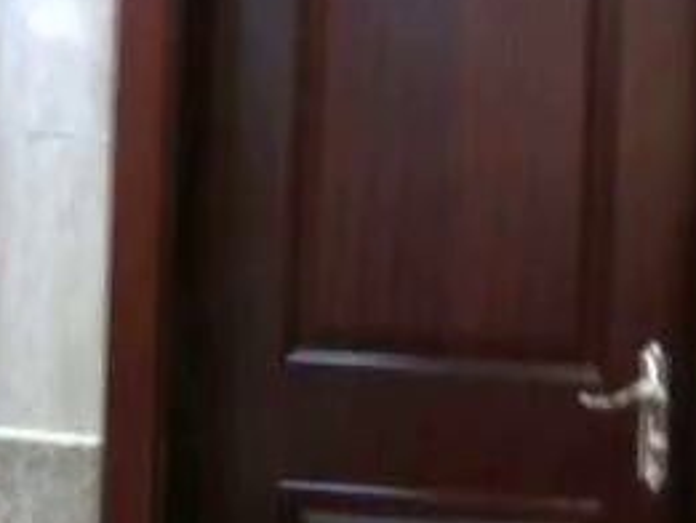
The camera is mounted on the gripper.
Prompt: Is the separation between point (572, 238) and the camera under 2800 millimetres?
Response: Yes.

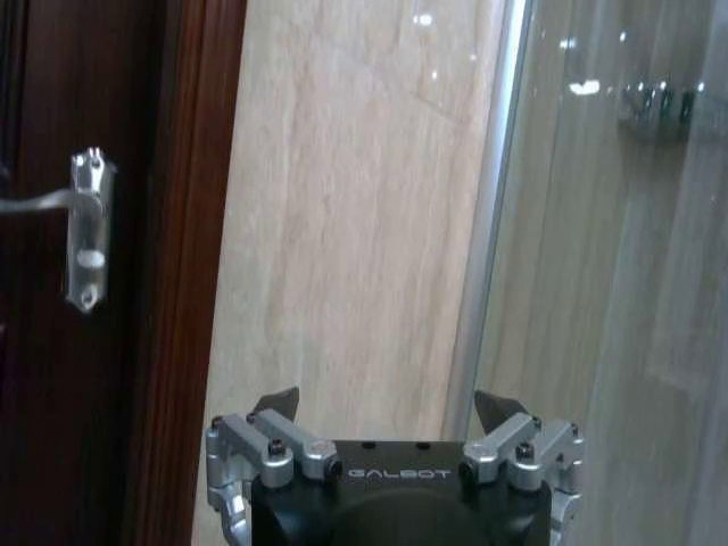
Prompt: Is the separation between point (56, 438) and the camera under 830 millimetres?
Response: Yes.

